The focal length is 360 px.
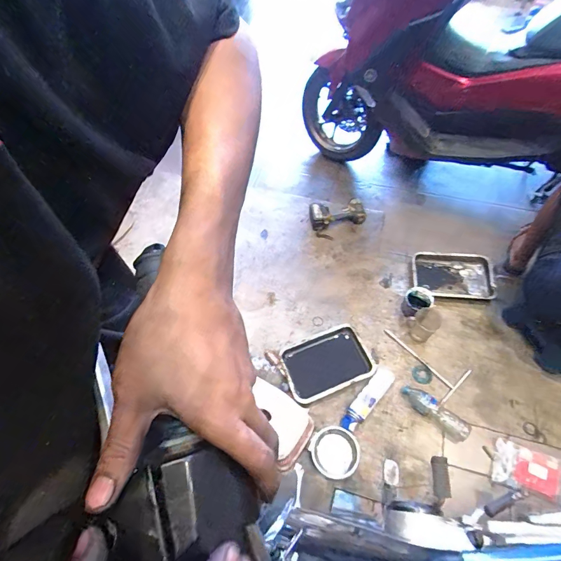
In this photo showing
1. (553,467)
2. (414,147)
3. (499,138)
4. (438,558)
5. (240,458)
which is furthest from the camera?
(414,147)

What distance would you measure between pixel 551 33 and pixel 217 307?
134.1 centimetres

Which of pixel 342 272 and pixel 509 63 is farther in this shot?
pixel 342 272

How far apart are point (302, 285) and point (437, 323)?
21.77 inches

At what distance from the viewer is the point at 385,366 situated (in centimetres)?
133.6

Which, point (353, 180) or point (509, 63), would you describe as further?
point (353, 180)

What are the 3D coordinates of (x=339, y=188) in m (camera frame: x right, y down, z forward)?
(0.295, -0.455, 1.771)

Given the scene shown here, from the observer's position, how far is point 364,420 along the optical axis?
1.236 metres

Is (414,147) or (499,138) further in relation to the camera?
(414,147)

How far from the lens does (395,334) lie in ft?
4.482

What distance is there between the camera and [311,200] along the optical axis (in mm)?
1738

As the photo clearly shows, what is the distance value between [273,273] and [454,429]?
2.923 ft

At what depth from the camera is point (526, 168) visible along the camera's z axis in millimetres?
1405

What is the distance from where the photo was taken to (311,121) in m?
1.848

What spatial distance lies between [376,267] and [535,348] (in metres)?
0.634

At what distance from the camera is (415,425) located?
1.216 m

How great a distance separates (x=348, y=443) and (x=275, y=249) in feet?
2.818

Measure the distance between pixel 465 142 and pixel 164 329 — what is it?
1.552 m

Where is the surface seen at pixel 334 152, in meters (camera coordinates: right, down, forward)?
(0.271, -0.646, 1.801)

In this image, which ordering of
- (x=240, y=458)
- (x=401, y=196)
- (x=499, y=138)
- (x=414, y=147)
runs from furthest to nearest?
(x=401, y=196) → (x=414, y=147) → (x=499, y=138) → (x=240, y=458)

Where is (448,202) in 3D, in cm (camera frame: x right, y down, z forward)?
(75.9, -35.1, 161.2)

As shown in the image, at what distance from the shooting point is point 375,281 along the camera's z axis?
146.5cm

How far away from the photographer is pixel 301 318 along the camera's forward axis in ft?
4.684
